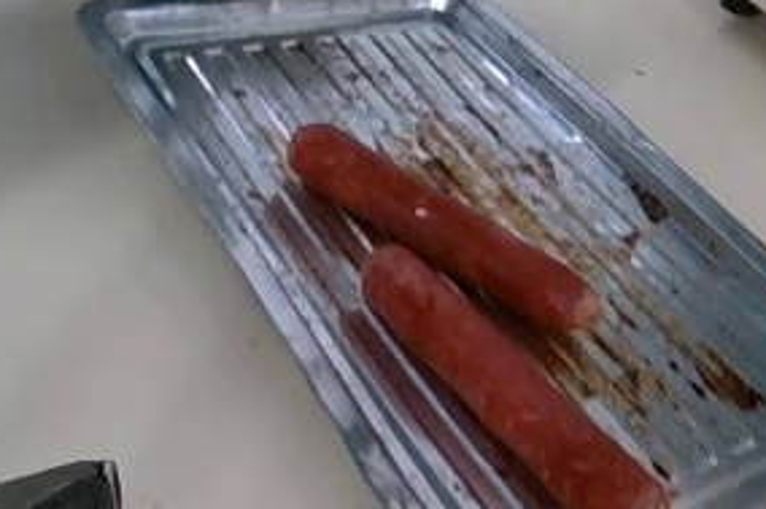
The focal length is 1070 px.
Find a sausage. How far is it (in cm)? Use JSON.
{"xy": [594, 480], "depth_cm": 22.9}
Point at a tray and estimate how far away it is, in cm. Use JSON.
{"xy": [743, 389], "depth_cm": 28.7}
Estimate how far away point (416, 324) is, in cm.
26.4
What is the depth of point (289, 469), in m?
0.265
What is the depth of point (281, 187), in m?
0.317
